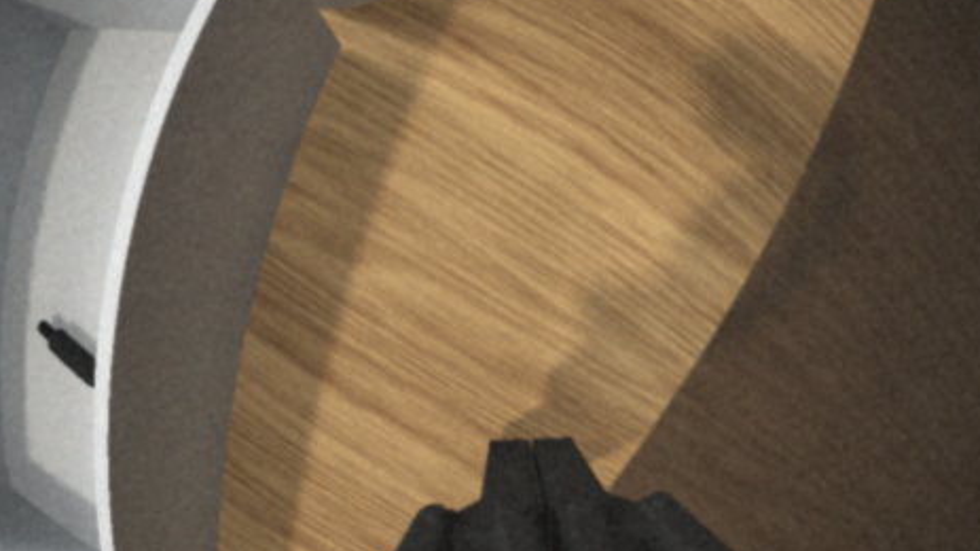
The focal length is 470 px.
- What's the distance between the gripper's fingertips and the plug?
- about 157mm
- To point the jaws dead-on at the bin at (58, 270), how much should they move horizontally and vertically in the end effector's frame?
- 168mm to the left, then 61mm up
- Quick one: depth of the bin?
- about 113mm
